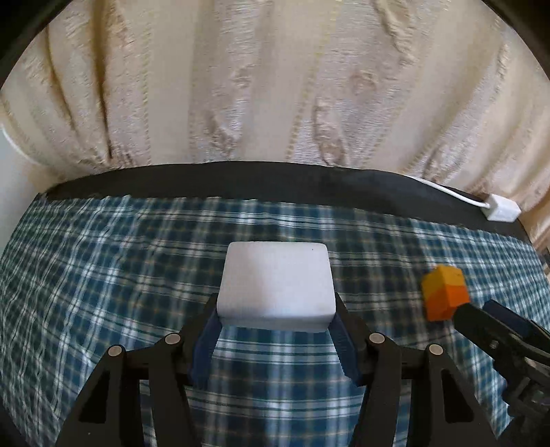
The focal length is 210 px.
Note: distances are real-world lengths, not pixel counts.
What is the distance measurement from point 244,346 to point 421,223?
0.232 metres

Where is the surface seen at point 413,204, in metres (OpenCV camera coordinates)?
(0.176, -0.048, 0.229)

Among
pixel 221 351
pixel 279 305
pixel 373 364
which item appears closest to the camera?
pixel 373 364

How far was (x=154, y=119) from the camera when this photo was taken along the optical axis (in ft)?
0.596

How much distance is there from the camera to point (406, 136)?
0.201 metres

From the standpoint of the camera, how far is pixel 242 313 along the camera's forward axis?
9.5 centimetres

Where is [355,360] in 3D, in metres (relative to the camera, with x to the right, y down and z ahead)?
(0.030, 0.045, 0.067)

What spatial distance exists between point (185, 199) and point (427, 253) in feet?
0.865

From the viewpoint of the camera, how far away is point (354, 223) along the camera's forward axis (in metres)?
0.200

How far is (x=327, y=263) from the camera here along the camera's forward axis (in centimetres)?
11.5

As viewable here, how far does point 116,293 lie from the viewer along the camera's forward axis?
0.449 ft

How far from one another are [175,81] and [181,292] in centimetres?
19.7

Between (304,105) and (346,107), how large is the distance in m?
0.046

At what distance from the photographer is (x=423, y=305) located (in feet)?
0.485

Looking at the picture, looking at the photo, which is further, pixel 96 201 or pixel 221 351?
pixel 96 201

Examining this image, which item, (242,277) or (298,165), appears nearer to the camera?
(242,277)

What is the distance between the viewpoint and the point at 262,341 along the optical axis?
130 millimetres

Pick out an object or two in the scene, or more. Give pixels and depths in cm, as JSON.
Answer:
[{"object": "white foam block", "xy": [277, 285], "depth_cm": 10.3}, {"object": "cream patterned curtain", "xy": [275, 86], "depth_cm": 16.8}, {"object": "orange block", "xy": [445, 296], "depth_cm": 12.3}]
